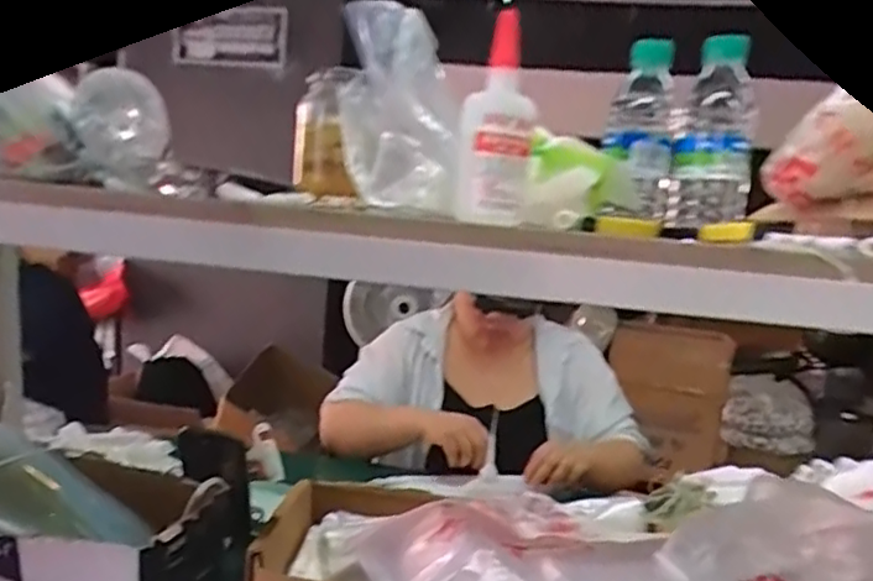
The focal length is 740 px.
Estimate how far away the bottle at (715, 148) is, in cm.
59.7
